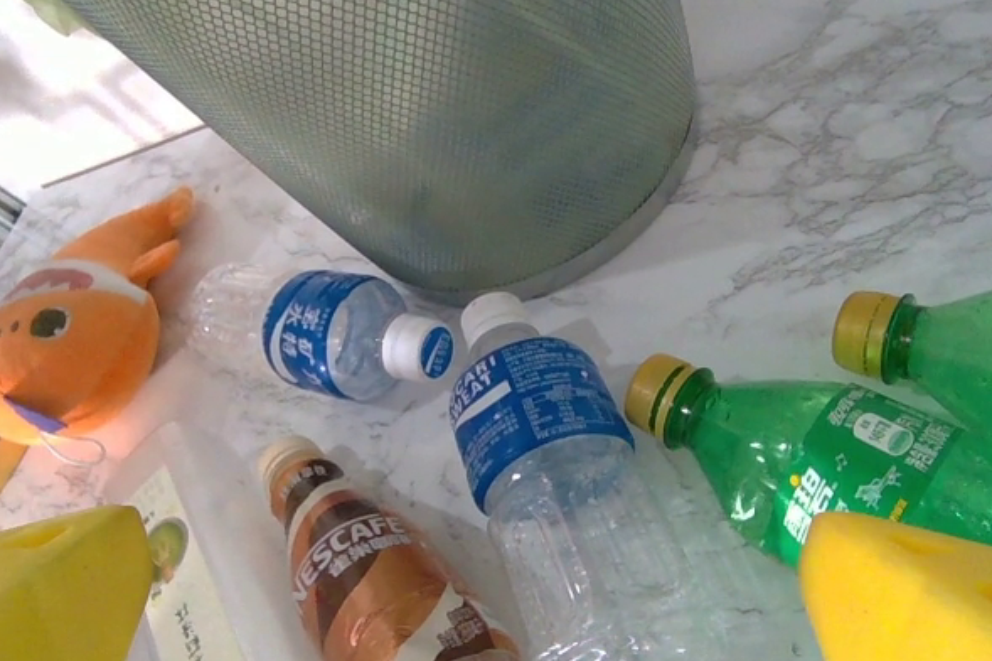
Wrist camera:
[request] From the camera's perspective, is 'to the right of the green bottle at pixel (787, 451)' a wrong description of where the orange plush toy is?
[reply] yes
[request] If the camera panned left, would the orange plush toy's distance from the centre of the view grow?
[reply] no
[request] If the robot collected items in top-down order as shown in the photo, which of the green bottle at pixel (787, 451) or the blue-labelled bottle at pixel (339, 334) would be collected earlier?
[reply] the blue-labelled bottle
[request] Moving a pointer leftward across the image, is the blue-labelled bottle at pixel (339, 334) reached after the green bottle at pixel (787, 451)?
[reply] yes
[request] Would the horizontal pixel coordinate of the centre be larger than that of the blue-labelled bottle at pixel (339, 334)?
[reply] yes
[request] Would the green bottle at pixel (787, 451) need a longer hook than the orange plush toy to pull it in to the camera?
[reply] no
